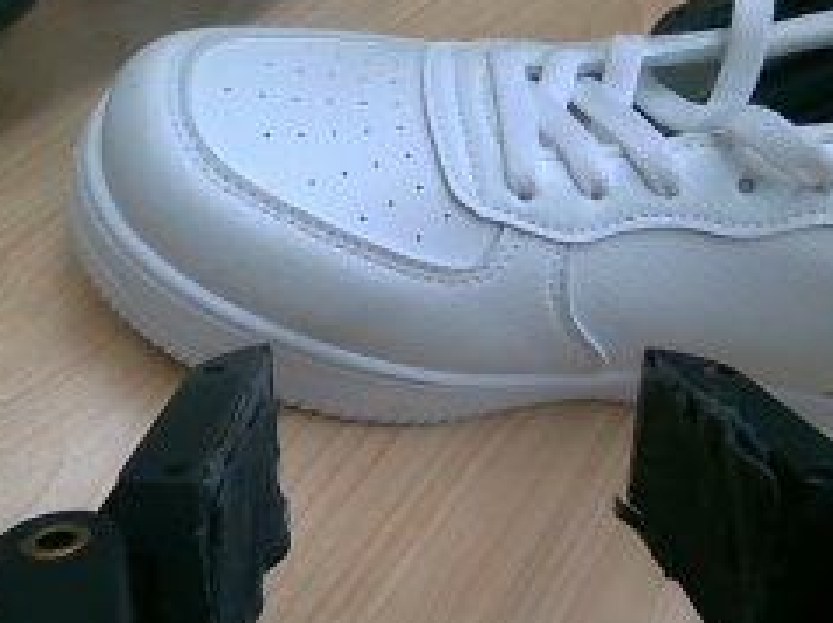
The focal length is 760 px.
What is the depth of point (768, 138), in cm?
15.4
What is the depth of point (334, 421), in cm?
20.3
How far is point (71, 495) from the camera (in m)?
0.170
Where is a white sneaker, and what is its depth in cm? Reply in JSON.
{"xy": [460, 215], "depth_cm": 16.2}
